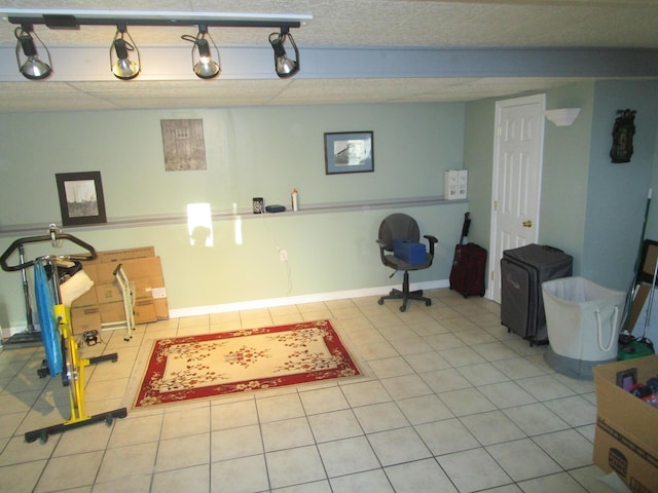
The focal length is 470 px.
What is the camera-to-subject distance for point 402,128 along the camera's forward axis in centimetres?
537

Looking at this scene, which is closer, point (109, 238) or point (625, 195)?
point (625, 195)

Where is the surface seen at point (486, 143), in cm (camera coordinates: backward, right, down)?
(-509, 171, -112)

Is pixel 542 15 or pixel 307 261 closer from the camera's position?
pixel 542 15

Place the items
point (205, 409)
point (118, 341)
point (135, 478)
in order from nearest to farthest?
1. point (135, 478)
2. point (205, 409)
3. point (118, 341)

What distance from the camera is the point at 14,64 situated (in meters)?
2.46

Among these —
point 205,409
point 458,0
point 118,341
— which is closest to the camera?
point 458,0

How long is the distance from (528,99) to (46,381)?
15.8 feet

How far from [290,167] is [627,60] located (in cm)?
316

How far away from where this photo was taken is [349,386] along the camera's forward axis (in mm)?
3516

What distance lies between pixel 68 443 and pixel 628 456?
3.21 metres

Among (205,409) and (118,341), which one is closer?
(205,409)

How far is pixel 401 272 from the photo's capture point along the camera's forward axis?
5602 mm

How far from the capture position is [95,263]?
15.3ft

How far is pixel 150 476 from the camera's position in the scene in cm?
265

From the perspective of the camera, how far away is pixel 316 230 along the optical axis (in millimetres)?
5227

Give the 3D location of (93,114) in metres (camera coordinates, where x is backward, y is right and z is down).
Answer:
(-4.62, -2.32, -1.30)

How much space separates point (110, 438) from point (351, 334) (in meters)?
2.21

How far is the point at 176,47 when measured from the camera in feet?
8.58

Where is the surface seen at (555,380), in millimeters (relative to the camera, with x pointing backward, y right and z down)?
(-3486, 1684, 996)

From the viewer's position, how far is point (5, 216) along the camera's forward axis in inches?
183

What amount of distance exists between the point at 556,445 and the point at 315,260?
3.11 meters

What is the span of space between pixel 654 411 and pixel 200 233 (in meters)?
4.08
